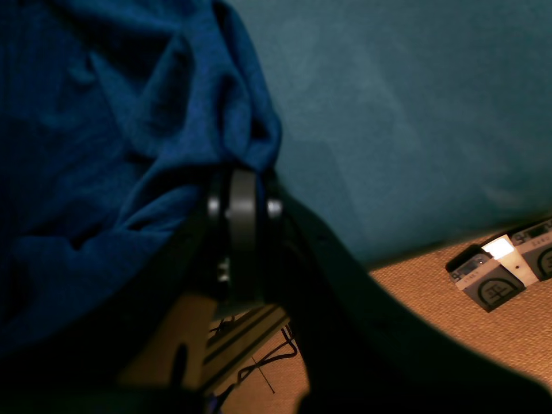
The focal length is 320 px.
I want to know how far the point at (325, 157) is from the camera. 14.5cm.
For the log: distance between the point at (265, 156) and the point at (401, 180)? 5.8cm.
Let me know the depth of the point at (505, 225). 11.9cm.
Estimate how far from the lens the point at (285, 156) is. 15.3cm.
